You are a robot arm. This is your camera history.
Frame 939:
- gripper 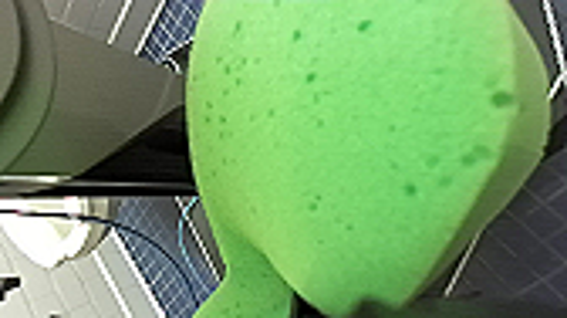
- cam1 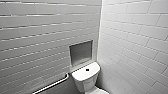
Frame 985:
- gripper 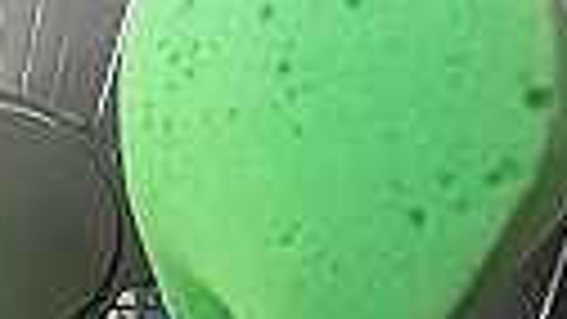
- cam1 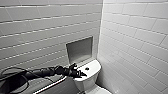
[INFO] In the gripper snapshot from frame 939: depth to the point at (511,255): 34.6 centimeters.
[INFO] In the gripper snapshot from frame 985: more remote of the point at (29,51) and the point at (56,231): The point at (29,51).
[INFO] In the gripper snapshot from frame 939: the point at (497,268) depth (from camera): 35.2 centimeters.
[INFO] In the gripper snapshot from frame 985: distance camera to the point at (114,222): 19.0 centimeters.
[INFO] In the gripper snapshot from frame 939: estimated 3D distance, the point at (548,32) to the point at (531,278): 27.9 centimeters.
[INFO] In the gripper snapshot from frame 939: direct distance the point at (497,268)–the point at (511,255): 2.2 centimeters.
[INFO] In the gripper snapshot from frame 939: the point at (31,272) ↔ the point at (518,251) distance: 143.7 centimeters.
